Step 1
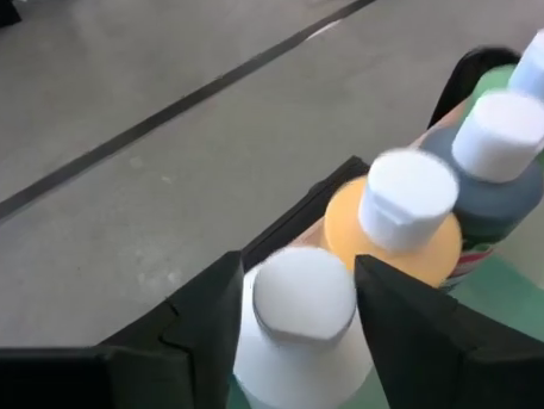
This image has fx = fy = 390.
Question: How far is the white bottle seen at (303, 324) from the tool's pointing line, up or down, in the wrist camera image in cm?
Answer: Move 0.5 centimetres down.

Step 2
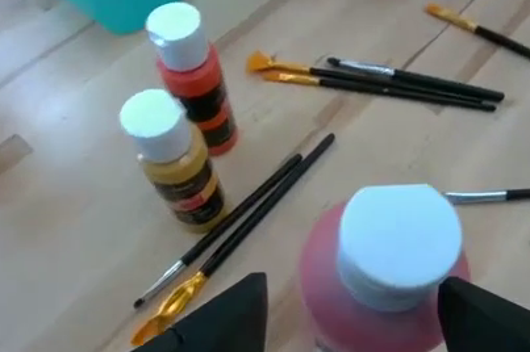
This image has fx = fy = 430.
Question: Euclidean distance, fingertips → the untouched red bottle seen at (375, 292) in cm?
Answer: Close to 0.7 centimetres.

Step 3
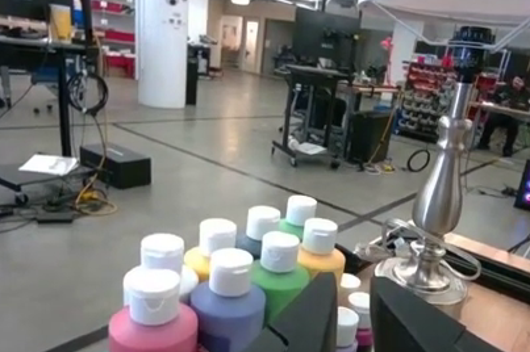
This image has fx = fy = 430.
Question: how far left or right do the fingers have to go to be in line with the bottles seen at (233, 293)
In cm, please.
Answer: Just about 6.3 centimetres to the left.

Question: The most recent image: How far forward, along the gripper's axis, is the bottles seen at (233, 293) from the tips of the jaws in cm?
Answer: Looks like 14.3 centimetres.

